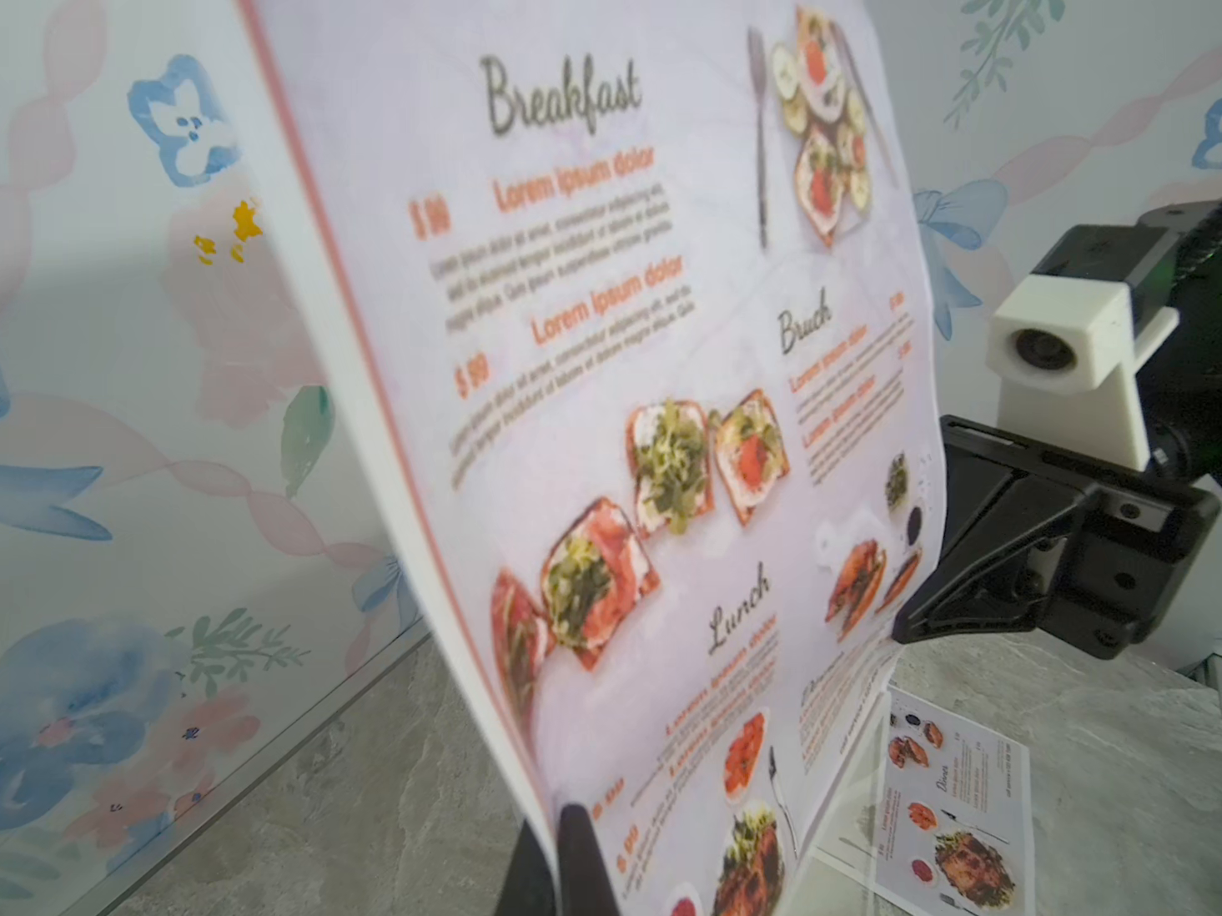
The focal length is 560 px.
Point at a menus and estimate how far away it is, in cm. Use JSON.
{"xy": [956, 860], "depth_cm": 47.1}
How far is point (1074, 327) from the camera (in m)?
0.185
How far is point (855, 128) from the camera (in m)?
0.157
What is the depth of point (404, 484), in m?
0.068
